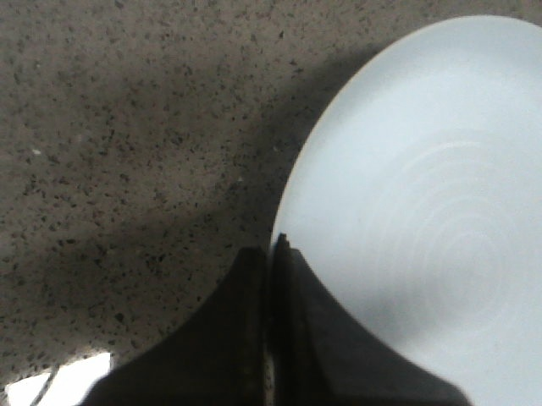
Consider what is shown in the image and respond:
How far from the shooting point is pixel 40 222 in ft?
0.500

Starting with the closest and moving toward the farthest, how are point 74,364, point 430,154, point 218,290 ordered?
point 218,290
point 74,364
point 430,154

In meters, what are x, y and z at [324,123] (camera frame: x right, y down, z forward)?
(0.019, -0.022, 0.151)

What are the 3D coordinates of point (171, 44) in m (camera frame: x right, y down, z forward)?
(-0.042, -0.058, 0.174)

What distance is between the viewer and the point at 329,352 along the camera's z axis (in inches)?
2.75

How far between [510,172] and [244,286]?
144 millimetres

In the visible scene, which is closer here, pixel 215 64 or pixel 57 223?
pixel 57 223

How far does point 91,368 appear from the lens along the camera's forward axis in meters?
0.150

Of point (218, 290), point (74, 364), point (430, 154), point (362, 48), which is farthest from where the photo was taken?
point (362, 48)

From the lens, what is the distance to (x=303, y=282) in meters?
0.099

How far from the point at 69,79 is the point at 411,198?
0.467 ft

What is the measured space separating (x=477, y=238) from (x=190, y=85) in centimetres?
13.6

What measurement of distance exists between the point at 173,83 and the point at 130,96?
0.058ft

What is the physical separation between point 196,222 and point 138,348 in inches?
1.99

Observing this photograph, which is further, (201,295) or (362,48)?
(362,48)

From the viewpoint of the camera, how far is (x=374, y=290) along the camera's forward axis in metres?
0.162

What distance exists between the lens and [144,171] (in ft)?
0.537

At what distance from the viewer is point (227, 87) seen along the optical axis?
176mm

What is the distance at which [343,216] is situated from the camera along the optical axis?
15.7cm

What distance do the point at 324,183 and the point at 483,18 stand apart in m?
0.088

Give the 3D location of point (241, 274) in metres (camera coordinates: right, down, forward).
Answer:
(-0.007, 0.022, 0.103)

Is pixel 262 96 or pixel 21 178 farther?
pixel 262 96

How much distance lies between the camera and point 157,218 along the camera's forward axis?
0.162 m
